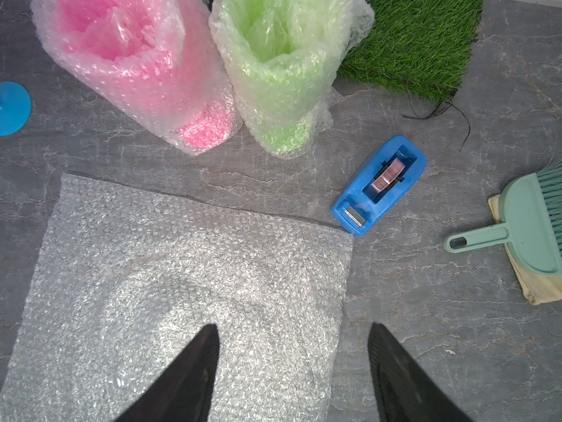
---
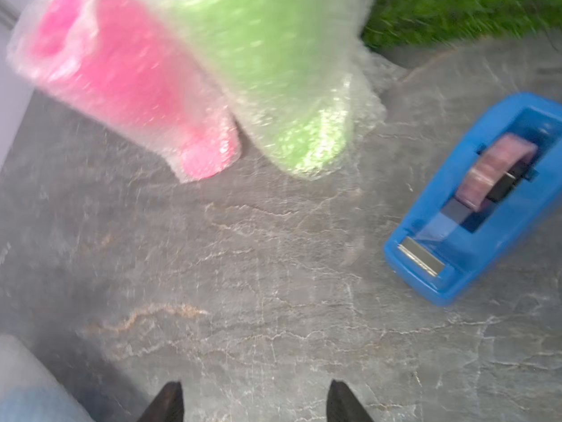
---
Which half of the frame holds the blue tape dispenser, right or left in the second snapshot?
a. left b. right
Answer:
b.
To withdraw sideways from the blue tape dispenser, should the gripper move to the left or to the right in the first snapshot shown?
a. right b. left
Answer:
b.
